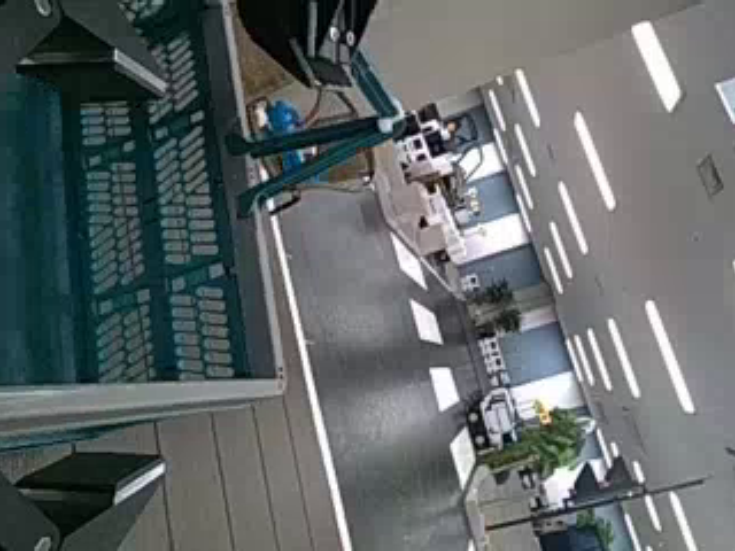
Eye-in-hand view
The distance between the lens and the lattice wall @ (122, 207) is 43 cm.
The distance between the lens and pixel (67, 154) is 45 cm.
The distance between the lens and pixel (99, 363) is 40 cm.
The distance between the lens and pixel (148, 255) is 41 cm.
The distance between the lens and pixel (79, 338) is 41 cm.
